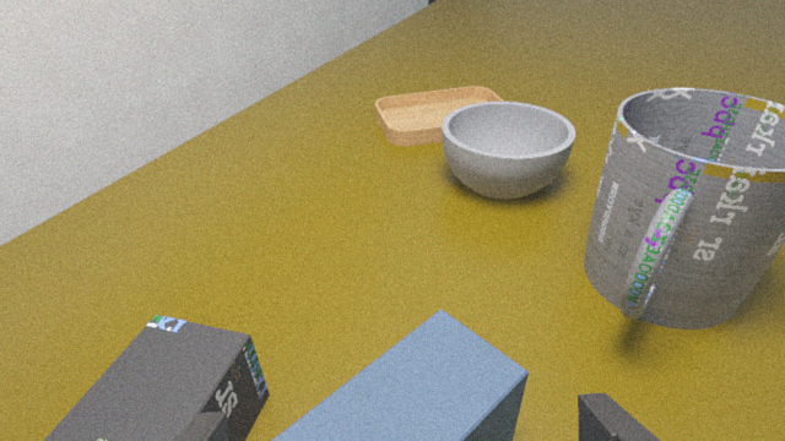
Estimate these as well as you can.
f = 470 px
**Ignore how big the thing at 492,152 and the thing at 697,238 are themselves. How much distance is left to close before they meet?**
About 4.3 centimeters

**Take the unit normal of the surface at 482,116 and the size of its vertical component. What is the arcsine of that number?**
About 5°

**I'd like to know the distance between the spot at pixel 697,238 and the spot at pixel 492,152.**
About 20.3 centimeters

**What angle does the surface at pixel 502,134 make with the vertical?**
About 23°

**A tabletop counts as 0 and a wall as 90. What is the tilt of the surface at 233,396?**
About 90°

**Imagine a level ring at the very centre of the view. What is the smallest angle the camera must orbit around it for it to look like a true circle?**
About 54°

